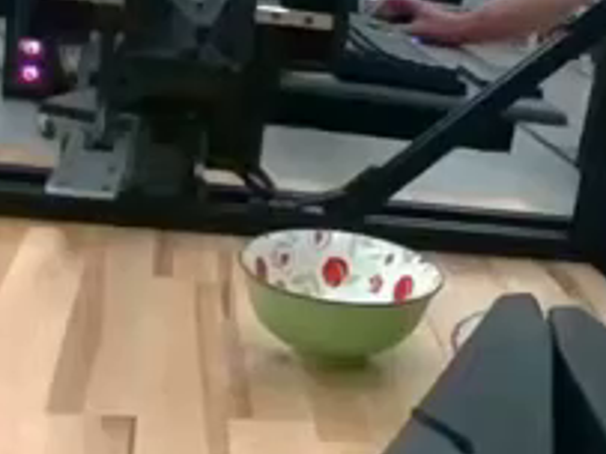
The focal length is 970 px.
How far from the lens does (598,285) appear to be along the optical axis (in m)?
0.782

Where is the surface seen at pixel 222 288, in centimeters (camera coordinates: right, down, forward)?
(-5.1, 4.1, 68.0)

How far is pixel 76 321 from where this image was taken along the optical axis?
60.3 centimetres

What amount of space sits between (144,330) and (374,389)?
142 mm

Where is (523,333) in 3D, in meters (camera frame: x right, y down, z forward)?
(0.022, 0.010, 0.094)

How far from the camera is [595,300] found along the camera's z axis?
0.742m

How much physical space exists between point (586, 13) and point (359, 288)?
0.321 m

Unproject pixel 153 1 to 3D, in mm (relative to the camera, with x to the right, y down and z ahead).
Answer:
(-82, -129, 567)

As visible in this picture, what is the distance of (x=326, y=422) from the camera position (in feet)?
1.698

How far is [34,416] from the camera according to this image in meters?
0.495

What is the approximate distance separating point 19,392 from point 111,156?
0.940 ft

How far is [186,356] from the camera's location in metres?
0.574

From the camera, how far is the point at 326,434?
50.4 centimetres

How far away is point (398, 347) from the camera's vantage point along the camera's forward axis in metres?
0.617

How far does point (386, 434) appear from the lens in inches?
20.24
